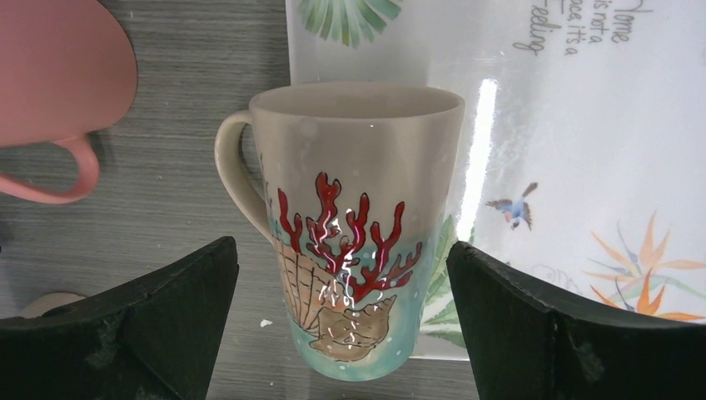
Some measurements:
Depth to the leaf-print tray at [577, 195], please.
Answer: 21.4 centimetres
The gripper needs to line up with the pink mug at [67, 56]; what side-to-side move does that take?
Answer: Left 13.2 centimetres
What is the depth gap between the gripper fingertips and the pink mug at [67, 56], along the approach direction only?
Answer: 8.3 centimetres
